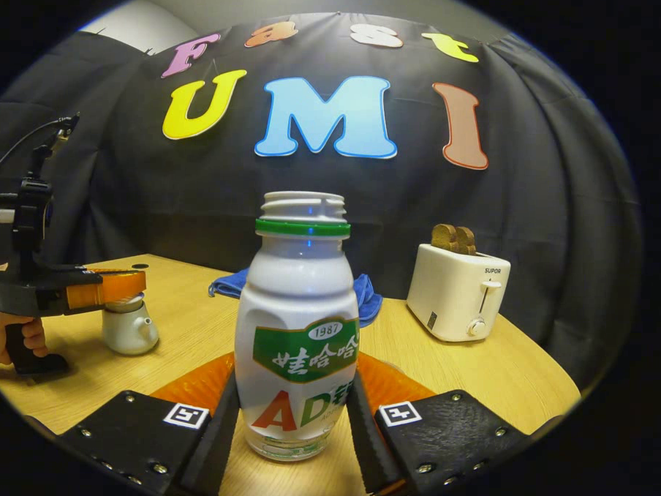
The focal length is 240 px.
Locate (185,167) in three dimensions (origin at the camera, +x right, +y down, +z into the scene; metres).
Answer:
(-0.411, -0.271, 0.544)

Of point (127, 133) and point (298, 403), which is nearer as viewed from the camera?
point (298, 403)

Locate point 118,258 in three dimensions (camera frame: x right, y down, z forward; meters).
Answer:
(-0.695, 0.038, 0.536)

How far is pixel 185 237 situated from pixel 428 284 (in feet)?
2.098

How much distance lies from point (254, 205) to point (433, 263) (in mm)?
432

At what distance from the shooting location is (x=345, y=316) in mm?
86

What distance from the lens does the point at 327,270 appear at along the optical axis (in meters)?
0.085

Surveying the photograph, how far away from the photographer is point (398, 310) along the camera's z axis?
0.478 metres

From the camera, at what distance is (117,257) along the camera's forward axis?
529 millimetres

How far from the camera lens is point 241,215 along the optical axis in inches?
21.82

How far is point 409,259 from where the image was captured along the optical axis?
0.534 m

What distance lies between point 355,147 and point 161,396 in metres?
0.568

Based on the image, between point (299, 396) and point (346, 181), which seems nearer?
point (299, 396)

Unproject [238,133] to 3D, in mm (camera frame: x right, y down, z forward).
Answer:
(-229, -348, 513)

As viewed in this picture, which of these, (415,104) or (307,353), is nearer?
(307,353)

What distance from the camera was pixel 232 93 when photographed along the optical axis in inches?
19.54

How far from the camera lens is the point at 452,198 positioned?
0.505 metres

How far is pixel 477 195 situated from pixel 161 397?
0.666 m

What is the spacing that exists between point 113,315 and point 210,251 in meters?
0.454

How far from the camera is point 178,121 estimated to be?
517 mm

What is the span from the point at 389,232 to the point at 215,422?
0.517m
